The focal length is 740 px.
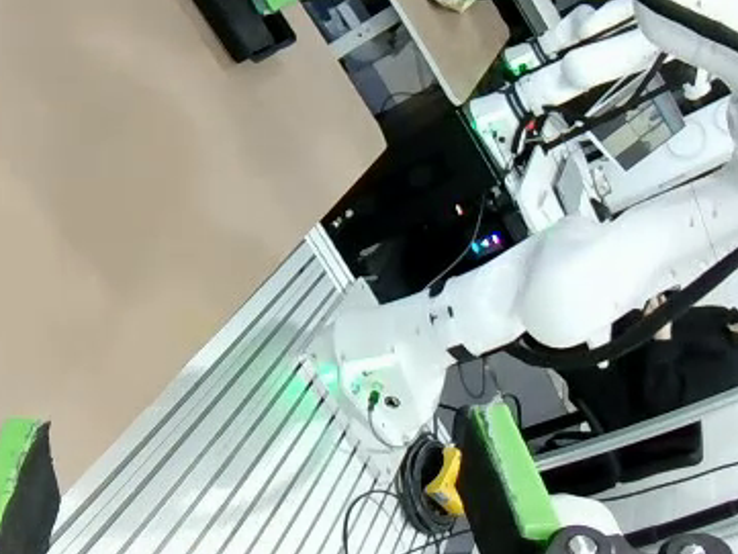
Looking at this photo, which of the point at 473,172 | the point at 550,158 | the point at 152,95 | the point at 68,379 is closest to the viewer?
the point at 68,379

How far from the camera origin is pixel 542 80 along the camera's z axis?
1954 mm

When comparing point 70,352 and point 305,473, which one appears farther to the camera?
point 305,473

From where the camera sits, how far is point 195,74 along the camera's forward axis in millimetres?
777

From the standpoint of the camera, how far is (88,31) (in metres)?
0.653

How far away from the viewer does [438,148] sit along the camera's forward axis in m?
2.094

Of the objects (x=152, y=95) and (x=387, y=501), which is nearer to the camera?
(x=152, y=95)

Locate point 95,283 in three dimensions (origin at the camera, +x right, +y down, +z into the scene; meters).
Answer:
(-0.216, 0.007, 0.561)

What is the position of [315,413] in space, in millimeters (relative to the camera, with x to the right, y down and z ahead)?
(-69, 184, 982)

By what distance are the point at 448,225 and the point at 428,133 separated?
0.347 meters

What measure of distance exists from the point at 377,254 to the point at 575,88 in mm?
814

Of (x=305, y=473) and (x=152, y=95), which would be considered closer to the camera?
(x=152, y=95)

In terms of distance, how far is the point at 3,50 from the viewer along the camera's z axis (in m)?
0.554

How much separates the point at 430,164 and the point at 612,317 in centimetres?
131.3

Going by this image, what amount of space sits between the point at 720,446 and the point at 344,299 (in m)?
2.784

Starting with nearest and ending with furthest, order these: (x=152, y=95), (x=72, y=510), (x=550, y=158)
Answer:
(x=72, y=510)
(x=152, y=95)
(x=550, y=158)

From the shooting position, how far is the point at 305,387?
98.0 centimetres

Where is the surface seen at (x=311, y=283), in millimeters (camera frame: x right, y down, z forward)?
(-83, 9, 1076)

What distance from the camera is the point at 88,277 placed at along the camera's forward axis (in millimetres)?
558

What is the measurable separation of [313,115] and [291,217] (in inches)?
7.80

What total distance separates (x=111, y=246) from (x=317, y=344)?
0.472 m

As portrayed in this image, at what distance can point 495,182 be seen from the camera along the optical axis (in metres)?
2.028

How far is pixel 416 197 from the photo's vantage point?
218.7 centimetres
